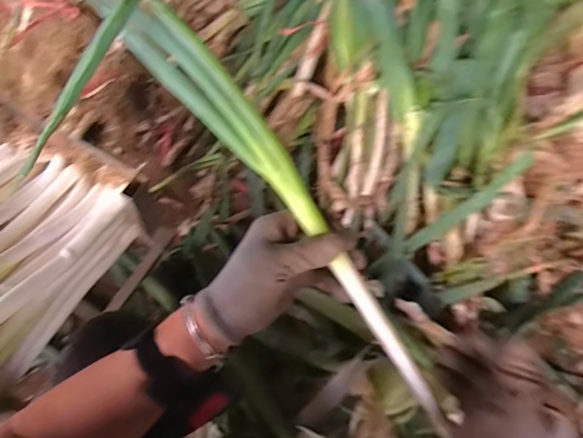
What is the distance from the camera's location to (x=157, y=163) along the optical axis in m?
0.899

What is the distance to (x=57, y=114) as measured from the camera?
0.368 m

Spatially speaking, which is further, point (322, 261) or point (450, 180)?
point (450, 180)

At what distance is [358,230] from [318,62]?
0.363 m

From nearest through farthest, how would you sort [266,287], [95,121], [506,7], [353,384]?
1. [266,287]
2. [353,384]
3. [506,7]
4. [95,121]

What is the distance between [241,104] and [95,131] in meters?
0.750

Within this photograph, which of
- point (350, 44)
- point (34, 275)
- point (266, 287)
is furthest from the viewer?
point (350, 44)

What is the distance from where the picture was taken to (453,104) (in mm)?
624

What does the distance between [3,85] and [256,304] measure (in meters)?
1.102

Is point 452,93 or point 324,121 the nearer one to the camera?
point 452,93

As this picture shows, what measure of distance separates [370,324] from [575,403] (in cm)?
63.1

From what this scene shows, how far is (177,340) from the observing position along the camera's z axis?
0.323m

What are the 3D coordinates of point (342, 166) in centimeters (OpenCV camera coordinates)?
(9.7, -10.2, 76.4)

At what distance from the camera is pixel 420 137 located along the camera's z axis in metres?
0.665

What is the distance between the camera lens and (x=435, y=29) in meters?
0.675

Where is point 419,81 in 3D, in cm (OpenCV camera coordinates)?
(21.5, -23.4, 67.4)

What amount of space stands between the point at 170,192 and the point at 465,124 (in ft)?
1.983

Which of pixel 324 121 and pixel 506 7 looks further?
pixel 324 121

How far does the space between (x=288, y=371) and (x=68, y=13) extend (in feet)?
2.983

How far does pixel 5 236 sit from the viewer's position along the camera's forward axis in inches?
21.36

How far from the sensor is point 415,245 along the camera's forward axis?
712mm

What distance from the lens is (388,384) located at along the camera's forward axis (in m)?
0.576

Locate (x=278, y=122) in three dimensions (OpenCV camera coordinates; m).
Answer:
(-0.027, -0.191, 0.768)
